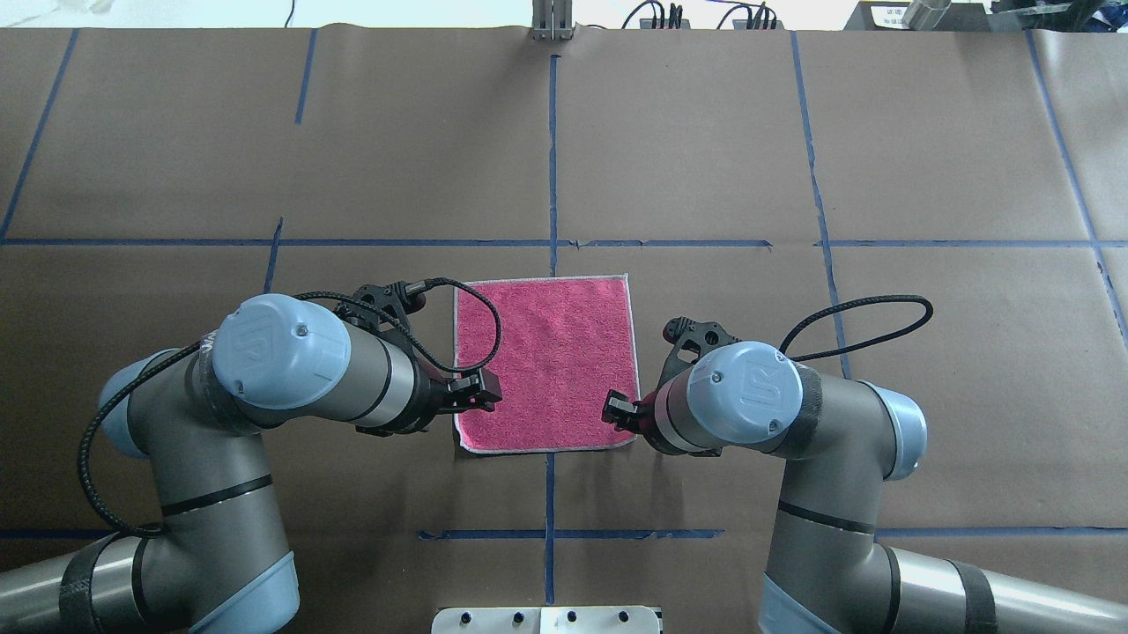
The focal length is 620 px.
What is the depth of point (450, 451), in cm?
79.1
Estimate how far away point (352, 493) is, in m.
0.770
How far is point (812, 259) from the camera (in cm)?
89.2
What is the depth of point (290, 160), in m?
0.941
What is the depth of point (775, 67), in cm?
102.0
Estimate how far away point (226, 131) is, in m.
0.966
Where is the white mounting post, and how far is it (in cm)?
(545, 619), 68.8 cm
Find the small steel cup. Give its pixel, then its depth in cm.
(920, 15), 107.5 cm
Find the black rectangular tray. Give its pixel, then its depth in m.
(867, 16), 1.104 m
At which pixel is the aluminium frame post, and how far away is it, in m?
(552, 20), 0.991 m
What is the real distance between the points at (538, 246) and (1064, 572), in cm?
78.0
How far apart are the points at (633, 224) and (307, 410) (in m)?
0.581
